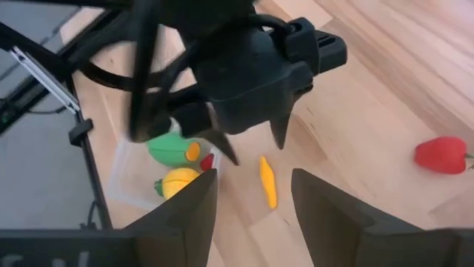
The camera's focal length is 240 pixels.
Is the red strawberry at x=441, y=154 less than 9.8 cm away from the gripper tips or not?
no
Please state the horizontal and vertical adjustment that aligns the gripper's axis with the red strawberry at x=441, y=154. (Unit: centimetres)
Shift 19.5 cm right and 4.6 cm down.
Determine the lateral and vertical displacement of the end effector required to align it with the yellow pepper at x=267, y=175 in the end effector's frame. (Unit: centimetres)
You'd move 3.1 cm right and 10.1 cm down.
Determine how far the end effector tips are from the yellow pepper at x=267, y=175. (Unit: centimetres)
I'd put it at 20.5 cm.
